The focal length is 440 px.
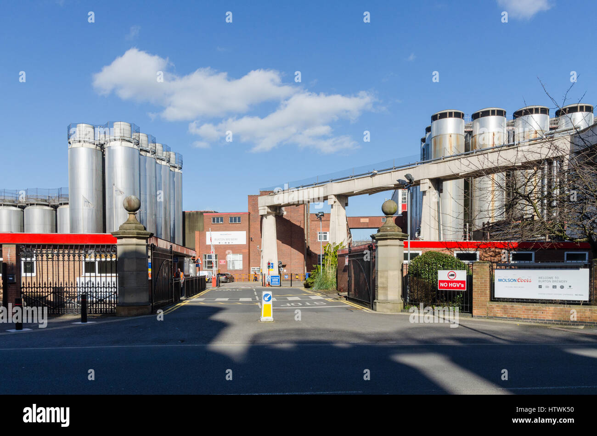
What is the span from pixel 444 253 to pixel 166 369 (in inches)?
611

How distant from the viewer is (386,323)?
13688 millimetres

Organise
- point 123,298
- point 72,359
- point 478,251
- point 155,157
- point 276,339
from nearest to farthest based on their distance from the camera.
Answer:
point 72,359
point 276,339
point 123,298
point 478,251
point 155,157

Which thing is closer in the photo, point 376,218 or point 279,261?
point 279,261

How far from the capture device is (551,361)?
27.9ft

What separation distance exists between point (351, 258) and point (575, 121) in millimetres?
27694

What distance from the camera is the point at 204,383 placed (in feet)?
22.4

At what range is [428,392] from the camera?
245 inches

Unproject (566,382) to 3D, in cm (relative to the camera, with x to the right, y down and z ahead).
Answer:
(417, 257, 686)

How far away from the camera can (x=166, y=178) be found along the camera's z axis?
52.3 metres

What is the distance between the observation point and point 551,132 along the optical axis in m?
26.4

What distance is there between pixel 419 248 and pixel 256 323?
1186 centimetres

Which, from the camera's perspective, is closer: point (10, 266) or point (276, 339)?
point (276, 339)

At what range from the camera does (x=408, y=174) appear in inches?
827

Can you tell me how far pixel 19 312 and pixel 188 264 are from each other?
27250mm

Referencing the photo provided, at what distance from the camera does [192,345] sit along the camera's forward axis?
33.2ft

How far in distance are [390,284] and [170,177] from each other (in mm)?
42272

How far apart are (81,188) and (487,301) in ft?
125

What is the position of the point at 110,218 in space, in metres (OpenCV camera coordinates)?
(-17.58, 0.00, 41.19)

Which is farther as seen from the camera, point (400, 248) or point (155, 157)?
point (155, 157)

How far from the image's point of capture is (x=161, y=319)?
14.6 metres

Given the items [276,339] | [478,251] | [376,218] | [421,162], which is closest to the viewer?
[276,339]

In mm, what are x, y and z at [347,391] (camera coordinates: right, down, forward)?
(704, 2500, 6344)
